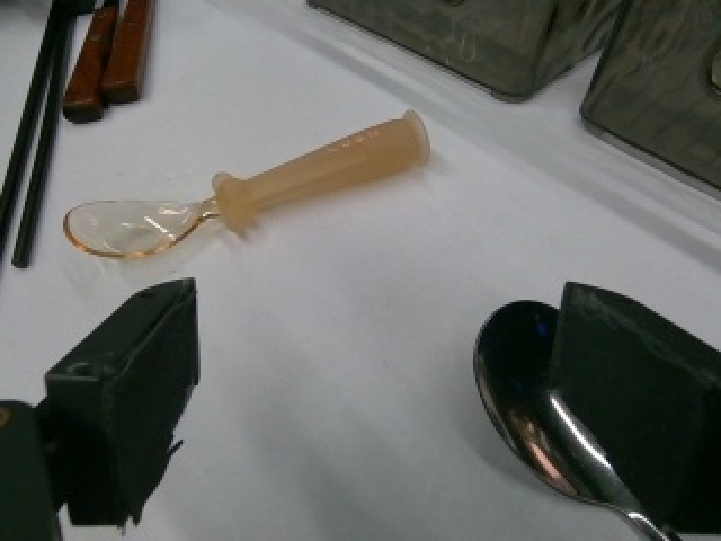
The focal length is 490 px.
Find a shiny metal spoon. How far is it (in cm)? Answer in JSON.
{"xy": [546, 436], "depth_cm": 10.5}
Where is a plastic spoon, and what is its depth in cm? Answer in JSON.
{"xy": [122, 231], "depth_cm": 18.0}
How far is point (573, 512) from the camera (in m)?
0.113
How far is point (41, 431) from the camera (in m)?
0.061
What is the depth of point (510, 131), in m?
0.197
